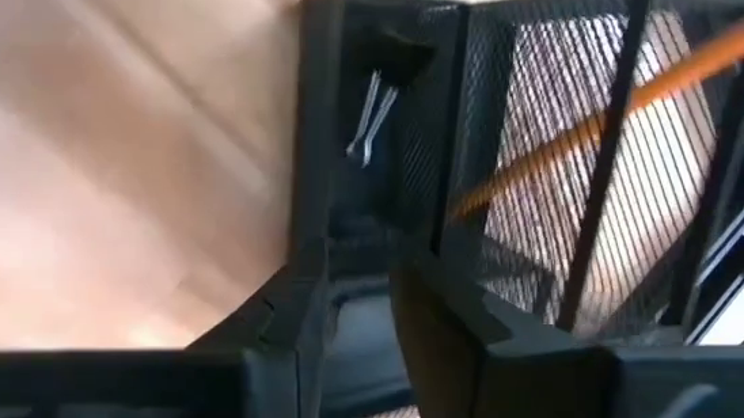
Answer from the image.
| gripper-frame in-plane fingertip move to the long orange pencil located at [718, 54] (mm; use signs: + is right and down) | (100, -45) |
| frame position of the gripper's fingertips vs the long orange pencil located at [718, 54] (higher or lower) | lower |
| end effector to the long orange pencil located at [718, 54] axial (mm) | 31 |
